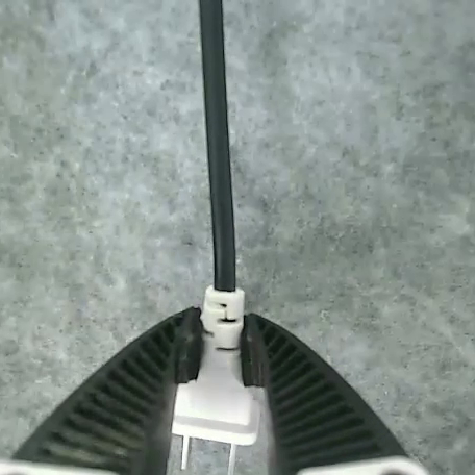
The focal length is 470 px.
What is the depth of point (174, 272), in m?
0.149
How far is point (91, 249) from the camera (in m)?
0.146
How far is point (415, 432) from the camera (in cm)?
16.2
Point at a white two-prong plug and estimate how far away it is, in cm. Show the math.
Pixel: (217, 408)
Edges: (214, 439), (232, 292)
Size in pixels = √((232 - 214)² + (439 - 292)²) = 148 px
True size ≈ 4.1 cm
Depth = focal length × true size / size in pixels = 470 × 4.1 / 148 = 13.0 cm
